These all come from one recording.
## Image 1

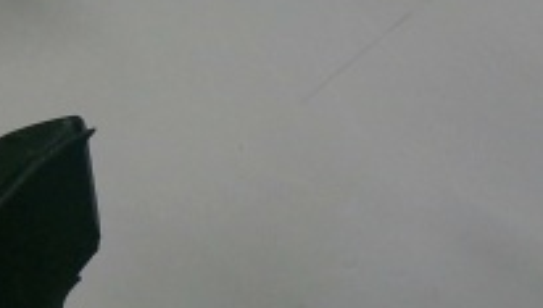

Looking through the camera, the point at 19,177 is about 7.3 cm away.
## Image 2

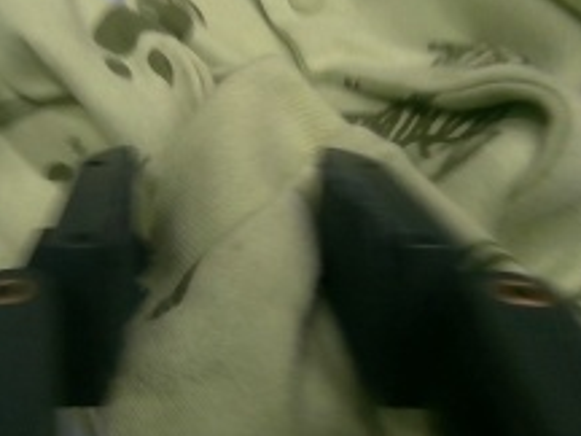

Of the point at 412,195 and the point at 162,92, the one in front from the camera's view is the point at 412,195.
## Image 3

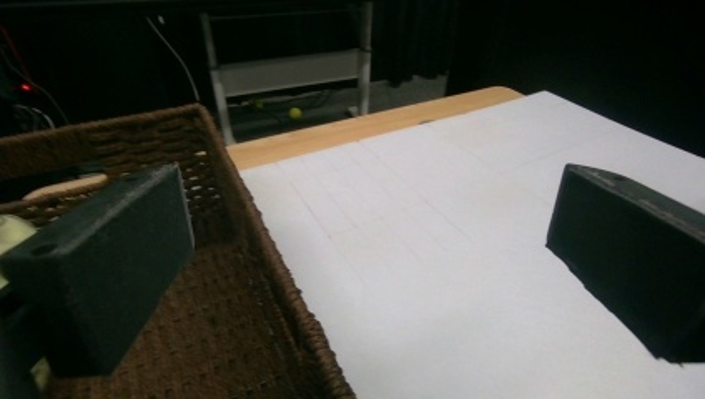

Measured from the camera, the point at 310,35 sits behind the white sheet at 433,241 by 132.8 cm.
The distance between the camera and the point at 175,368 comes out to 24.6 cm.
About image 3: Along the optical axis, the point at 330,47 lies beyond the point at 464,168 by 130.3 cm.
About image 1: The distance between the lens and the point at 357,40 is 23.1 cm.
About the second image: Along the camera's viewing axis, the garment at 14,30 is 10.3 cm out.
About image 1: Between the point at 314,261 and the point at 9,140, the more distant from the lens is the point at 314,261.
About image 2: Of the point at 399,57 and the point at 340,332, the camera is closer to the point at 340,332.
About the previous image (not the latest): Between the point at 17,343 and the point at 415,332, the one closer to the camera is the point at 17,343.
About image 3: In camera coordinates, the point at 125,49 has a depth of 133.7 cm.
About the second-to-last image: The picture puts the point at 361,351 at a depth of 8.6 cm.
